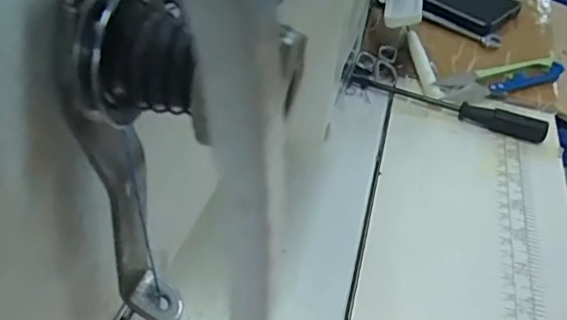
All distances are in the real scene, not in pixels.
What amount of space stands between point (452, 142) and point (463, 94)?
0.052 metres

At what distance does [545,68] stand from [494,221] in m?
0.187

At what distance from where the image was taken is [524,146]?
1.309 feet

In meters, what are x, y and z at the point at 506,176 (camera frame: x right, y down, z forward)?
(0.146, 0.011, 0.372)

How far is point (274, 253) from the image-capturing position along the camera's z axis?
311mm

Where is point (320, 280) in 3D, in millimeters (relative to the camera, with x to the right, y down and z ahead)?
(20, 64, 303)

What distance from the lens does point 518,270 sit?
315mm

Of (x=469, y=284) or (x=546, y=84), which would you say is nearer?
(x=469, y=284)

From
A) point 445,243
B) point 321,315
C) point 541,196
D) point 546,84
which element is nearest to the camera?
point 321,315

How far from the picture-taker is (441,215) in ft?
1.128

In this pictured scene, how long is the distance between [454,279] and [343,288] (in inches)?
2.43

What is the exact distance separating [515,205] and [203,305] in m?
0.202

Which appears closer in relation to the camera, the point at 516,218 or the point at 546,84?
the point at 516,218

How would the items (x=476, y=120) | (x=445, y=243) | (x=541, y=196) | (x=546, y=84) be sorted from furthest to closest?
(x=546, y=84), (x=476, y=120), (x=541, y=196), (x=445, y=243)

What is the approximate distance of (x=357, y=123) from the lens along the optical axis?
0.406 metres

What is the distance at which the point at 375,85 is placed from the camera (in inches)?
16.93

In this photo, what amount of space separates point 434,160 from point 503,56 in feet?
0.528

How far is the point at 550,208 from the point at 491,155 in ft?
0.170

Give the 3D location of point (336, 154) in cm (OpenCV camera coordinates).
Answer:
(3.5, -0.4, 37.6)

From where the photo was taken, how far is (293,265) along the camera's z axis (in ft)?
1.005

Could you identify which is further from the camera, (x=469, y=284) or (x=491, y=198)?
(x=491, y=198)

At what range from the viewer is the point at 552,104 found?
43.6cm

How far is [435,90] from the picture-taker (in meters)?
0.422
